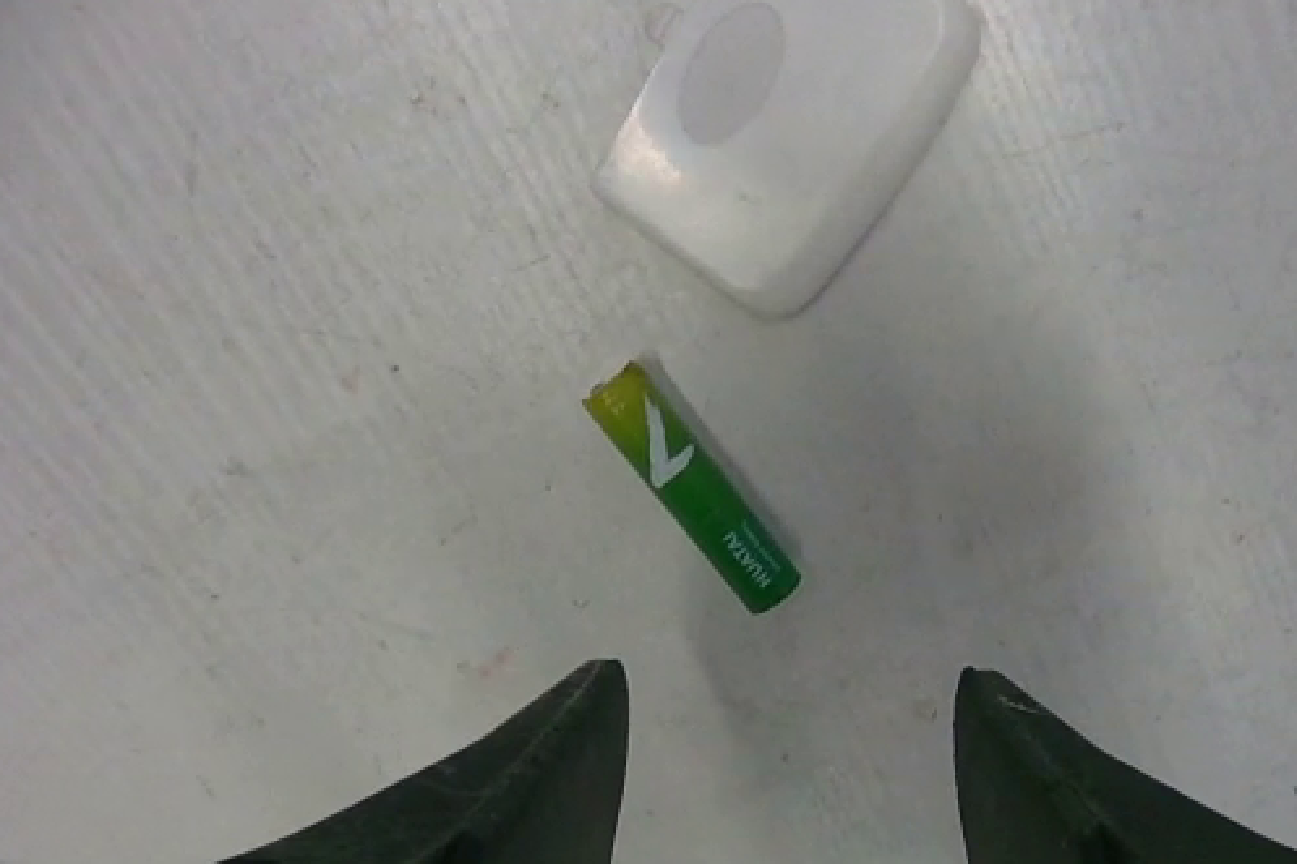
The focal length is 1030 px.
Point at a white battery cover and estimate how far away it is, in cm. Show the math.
Position in the image: (784, 110)
Endpoints: (675, 30), (905, 184)
Apparent size = √((905 - 675)² + (184 - 30)²) = 277 px
Real size ≈ 3.7 cm
Distance from the camera = focal length × real size / apparent size = 1030 × 3.7 / 277 = 13.8 cm
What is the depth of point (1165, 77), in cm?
13.7
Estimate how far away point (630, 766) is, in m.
0.186
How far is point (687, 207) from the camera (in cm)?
14.4
